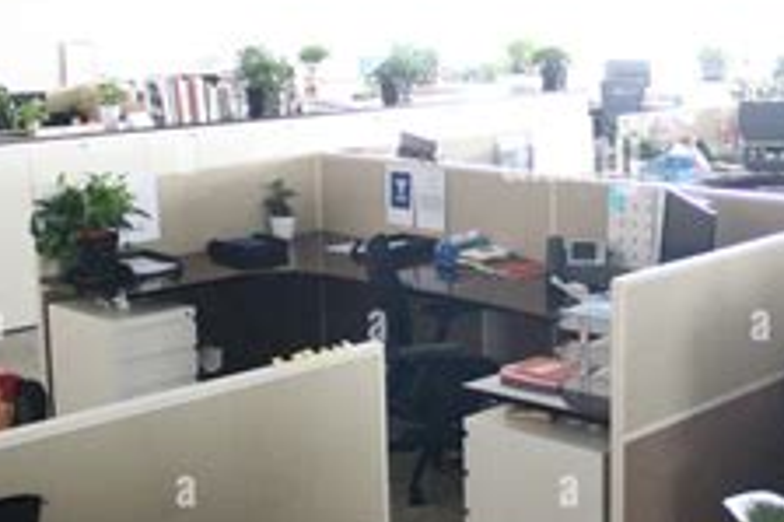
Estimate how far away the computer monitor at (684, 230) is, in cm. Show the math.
Endpoints: (679, 188), (679, 259)
Physical size: about 23.4 cm
Size in the image = 259 - 188 = 71 px
Focal length: about 1420 px
Depth = focal length * physical size / size in the image = 1420 * 23.4 / 71 = 468.0 cm
